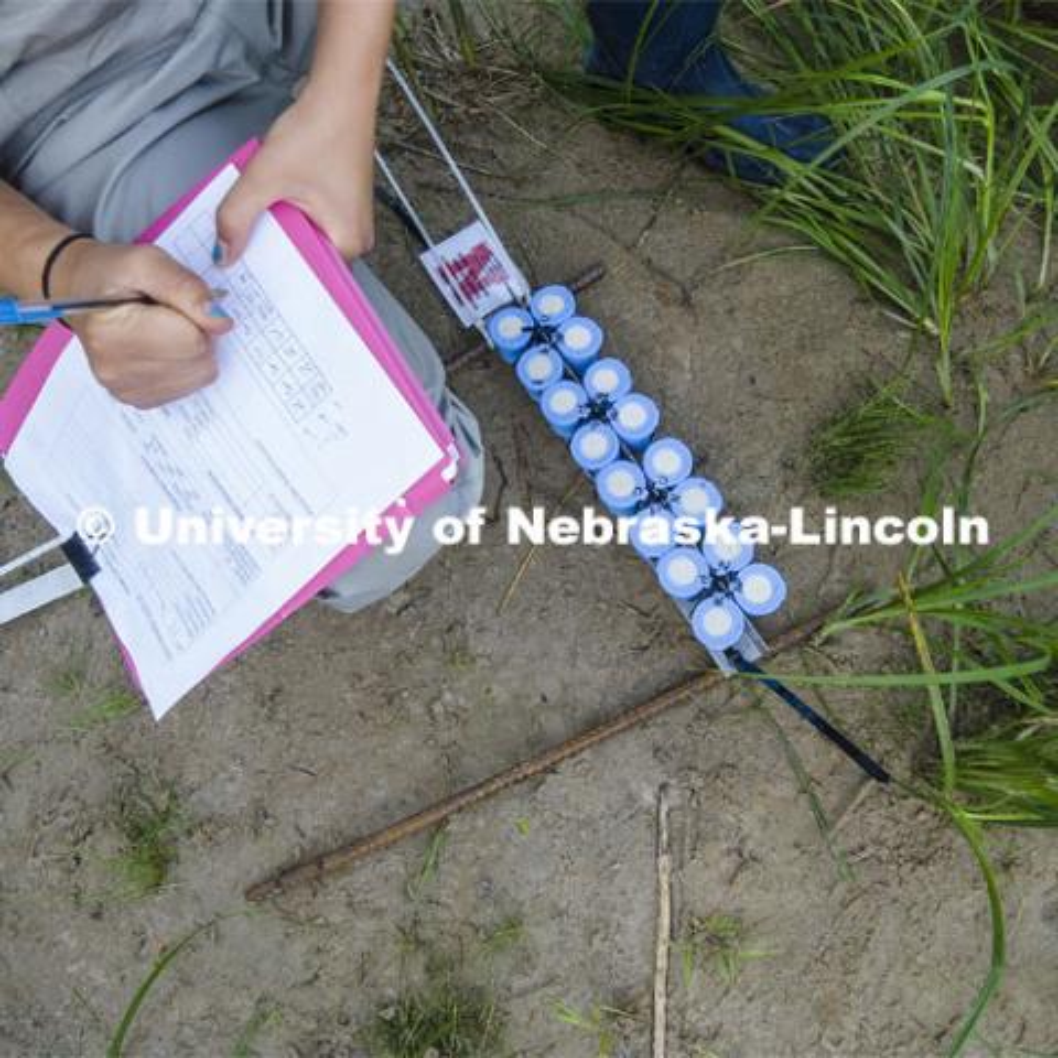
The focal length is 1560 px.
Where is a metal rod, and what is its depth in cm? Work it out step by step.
Location: (505, 779)
Edge pixels: (250, 898), (827, 616)
Size in pixels = sqrt((827 - 250)^2 + (898 - 616)^2) = 642 px
Real size: about 53.3 cm
Depth = focal length * real size / size in pixels = 1560 * 53.3 / 642 = 129.5 cm
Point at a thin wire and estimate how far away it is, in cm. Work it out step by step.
Location: (441, 148)
Edge pixels: (389, 60), (499, 241)
Size in pixels = sqrt((499 - 389)^2 + (241 - 60)^2) = 212 px
Real size: about 17.7 cm
Depth = focal length * real size / size in pixels = 1560 * 17.7 / 212 = 130.2 cm
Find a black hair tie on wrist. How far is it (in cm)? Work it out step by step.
Location: (54, 258)
Edge pixels: (40, 287), (73, 232)
Size in pixels = sqrt((73 - 40)^2 + (287 - 232)^2) = 64 px
Real size: about 4.4 cm
Depth = focal length * real size / size in pixels = 1560 * 4.4 / 64 = 107.3 cm
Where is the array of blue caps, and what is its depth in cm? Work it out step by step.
Location: (638, 463)
Edge pixels: (514, 305), (743, 631)
Size in pixels = sqrt((743 - 514)^2 + (631 - 305)^2) = 398 px
Real size: about 32.3 cm
Depth = focal length * real size / size in pixels = 1560 * 32.3 / 398 = 126.6 cm
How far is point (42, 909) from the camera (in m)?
1.34
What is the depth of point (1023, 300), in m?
1.34
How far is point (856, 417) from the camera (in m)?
1.30
